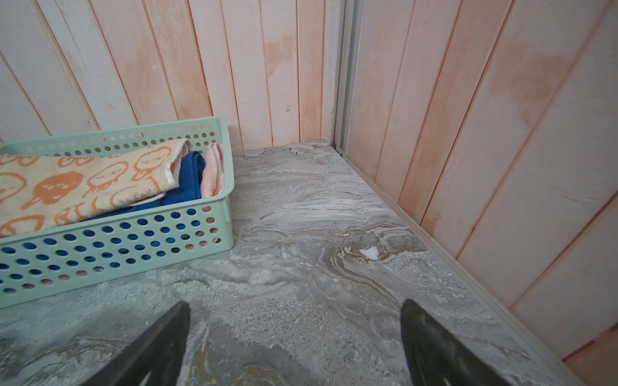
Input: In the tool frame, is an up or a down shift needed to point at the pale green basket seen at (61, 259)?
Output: Down
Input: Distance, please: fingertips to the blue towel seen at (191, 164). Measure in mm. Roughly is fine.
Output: 240 millimetres
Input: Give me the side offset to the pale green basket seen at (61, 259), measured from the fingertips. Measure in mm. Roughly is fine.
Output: Left 215 millimetres
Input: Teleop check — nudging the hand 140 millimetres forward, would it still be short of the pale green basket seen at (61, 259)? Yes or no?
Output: No
